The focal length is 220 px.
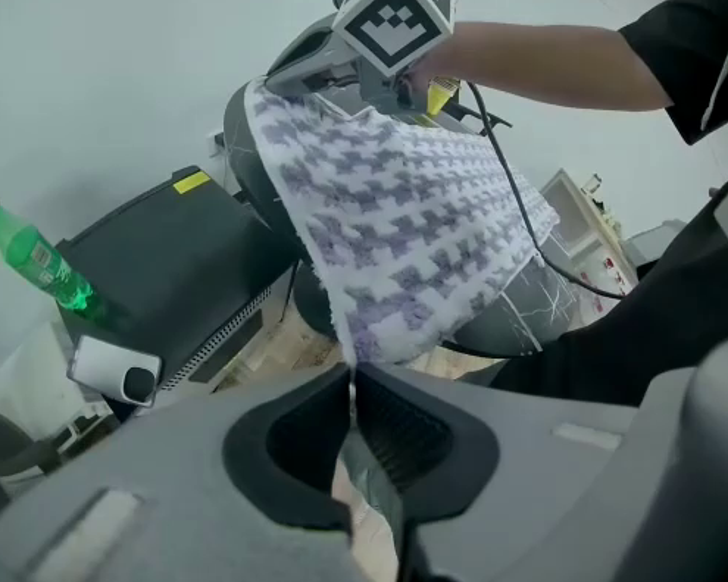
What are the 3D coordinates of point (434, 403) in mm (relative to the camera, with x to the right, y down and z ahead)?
(24, 39, 74)

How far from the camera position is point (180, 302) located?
0.31 metres

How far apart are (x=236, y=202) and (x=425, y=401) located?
51.9 cm

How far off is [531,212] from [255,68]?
0.90m

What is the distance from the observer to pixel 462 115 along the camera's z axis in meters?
1.03

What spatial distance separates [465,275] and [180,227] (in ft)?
1.62

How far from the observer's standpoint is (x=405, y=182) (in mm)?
248

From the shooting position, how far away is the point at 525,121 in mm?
1308

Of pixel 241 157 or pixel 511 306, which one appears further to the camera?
pixel 511 306

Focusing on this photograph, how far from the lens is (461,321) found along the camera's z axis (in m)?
0.20

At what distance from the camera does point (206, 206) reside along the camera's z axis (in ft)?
1.26

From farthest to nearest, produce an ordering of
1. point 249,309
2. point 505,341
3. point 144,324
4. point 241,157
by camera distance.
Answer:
point 249,309
point 144,324
point 505,341
point 241,157

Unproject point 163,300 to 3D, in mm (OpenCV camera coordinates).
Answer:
(-332, 28, 295)

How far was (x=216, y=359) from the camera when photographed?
0.42 meters

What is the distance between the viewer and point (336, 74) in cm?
14.7

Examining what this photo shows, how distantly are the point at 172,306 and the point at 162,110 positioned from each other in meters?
0.52

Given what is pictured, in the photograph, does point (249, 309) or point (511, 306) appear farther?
point (249, 309)

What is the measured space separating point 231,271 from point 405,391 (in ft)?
1.31

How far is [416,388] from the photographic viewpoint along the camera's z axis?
8.5 centimetres

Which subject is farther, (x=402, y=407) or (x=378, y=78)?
(x=378, y=78)

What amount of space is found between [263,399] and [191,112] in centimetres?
77.2

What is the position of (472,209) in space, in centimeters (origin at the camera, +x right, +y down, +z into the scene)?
(15.8, -11.3, 28.9)

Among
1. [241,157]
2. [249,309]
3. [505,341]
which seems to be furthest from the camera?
[249,309]
